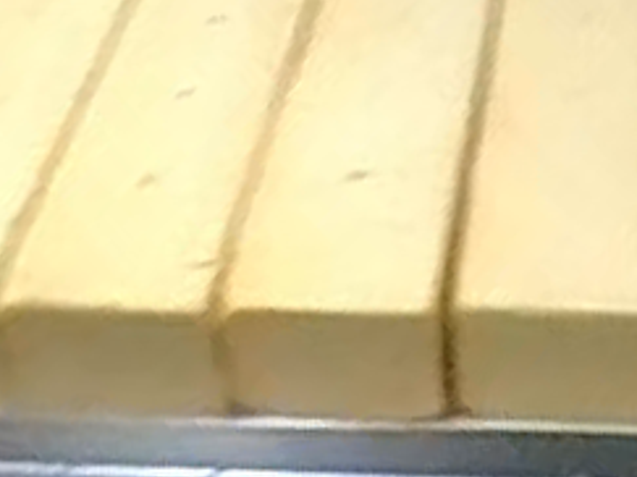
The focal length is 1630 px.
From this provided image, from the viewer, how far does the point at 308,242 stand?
1.939 feet

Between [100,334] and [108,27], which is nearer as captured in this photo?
[100,334]

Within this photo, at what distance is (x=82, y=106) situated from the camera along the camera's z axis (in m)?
0.678

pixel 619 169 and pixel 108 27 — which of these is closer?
pixel 619 169

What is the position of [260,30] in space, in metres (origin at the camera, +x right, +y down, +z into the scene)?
(-0.024, -0.088, 0.692)

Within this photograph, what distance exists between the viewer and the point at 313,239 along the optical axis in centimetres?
59.3

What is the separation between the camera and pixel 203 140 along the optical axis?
63.5cm

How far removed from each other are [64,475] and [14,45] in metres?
0.202

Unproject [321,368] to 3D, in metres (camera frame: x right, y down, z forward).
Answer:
(0.001, 0.046, 0.583)

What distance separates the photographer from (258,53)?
674 mm

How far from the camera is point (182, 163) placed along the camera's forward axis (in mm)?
630

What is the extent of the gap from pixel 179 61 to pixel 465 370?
0.656 ft

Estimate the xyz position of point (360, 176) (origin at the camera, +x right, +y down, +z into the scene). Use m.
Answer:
(0.016, -0.023, 0.614)

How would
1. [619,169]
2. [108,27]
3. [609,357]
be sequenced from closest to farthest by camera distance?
[609,357], [619,169], [108,27]

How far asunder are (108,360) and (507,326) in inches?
5.54

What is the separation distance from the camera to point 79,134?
26.13 inches

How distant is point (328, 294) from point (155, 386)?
0.073 m

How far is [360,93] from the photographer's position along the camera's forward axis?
2.135ft

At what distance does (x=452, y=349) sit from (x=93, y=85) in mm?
212

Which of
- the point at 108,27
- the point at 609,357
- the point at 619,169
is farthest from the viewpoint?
the point at 108,27

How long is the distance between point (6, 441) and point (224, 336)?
8.3 cm

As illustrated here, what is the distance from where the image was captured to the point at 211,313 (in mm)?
572

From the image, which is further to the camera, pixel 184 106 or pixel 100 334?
pixel 184 106
